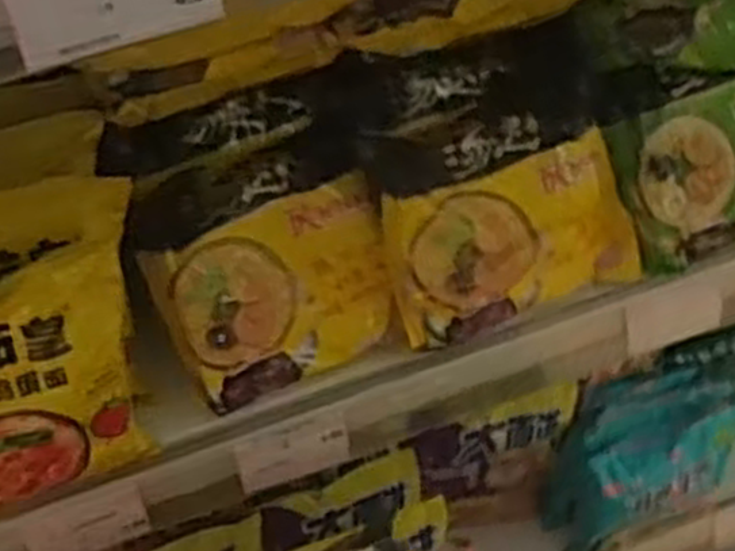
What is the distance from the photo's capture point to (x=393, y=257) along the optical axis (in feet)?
2.072

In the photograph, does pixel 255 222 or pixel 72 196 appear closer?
pixel 72 196

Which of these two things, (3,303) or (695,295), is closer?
(3,303)

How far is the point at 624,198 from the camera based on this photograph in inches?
27.36

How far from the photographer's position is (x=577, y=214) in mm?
652

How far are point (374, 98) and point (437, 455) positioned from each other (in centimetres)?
34.8

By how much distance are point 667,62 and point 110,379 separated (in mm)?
384

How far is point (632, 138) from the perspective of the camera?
0.686 metres

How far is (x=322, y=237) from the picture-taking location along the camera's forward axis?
629mm

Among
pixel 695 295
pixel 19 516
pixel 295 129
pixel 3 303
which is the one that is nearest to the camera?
pixel 3 303

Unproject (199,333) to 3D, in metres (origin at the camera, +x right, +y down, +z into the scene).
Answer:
(-0.095, 0.033, 0.607)

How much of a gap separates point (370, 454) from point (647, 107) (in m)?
0.370

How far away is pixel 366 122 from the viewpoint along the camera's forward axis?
25.97 inches

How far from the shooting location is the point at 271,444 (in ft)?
2.108

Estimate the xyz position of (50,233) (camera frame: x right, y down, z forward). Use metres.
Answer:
(-0.167, -0.022, 0.563)

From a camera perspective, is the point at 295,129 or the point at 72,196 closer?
the point at 72,196

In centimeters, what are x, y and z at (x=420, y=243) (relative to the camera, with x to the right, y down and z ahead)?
(3.0, -1.8, 62.0)

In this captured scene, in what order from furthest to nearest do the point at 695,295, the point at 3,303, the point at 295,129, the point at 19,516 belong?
the point at 695,295 → the point at 295,129 → the point at 19,516 → the point at 3,303

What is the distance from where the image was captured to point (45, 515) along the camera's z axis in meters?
0.611

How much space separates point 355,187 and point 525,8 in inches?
5.87

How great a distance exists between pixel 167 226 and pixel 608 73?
28.3 centimetres

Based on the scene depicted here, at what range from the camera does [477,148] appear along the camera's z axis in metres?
0.618

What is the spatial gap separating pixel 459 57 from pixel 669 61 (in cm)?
12.7
